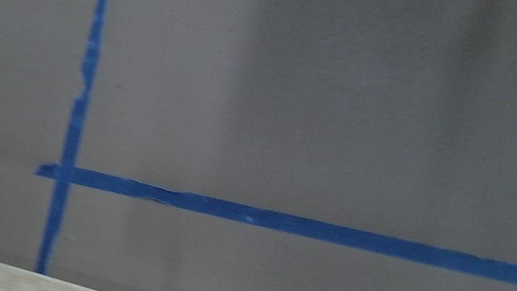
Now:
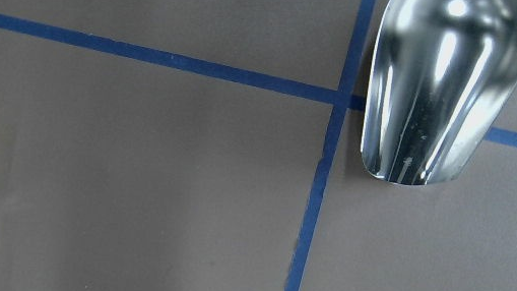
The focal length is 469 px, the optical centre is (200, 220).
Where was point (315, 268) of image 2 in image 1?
out of view
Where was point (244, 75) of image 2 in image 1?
out of view
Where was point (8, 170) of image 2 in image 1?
out of view
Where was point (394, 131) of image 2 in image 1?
out of view
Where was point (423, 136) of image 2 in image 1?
out of view
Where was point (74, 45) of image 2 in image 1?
[419, 262]
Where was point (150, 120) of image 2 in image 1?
out of view
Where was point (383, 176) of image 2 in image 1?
out of view
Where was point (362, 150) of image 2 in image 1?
out of view
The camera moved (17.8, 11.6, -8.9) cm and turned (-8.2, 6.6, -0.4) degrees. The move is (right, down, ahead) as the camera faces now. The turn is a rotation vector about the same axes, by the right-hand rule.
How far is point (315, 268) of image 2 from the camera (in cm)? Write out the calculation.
Same point in image 1: out of view, so can't triangulate
Depth by eye ≈ 35.1 cm
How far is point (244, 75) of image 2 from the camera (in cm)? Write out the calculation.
Same point in image 1: out of view, so can't triangulate
Depth by eye ≈ 34.2 cm
